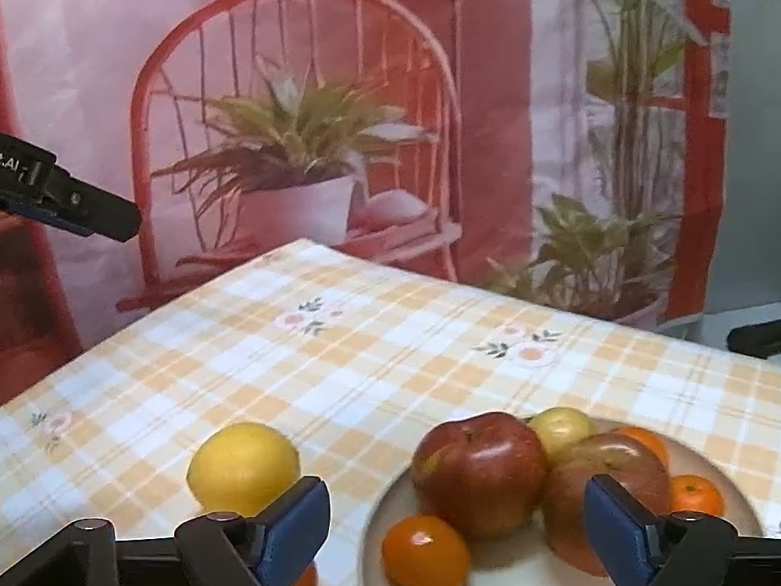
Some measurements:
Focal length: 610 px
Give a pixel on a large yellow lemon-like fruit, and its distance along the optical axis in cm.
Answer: (244,468), 29.5 centimetres
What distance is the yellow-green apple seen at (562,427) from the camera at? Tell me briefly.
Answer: About 31.2 centimetres from the camera.
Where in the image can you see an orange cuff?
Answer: I don't see any orange cuff in this image.
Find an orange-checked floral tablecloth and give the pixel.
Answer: (404,346)
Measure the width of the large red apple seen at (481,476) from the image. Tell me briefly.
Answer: 6.3 centimetres
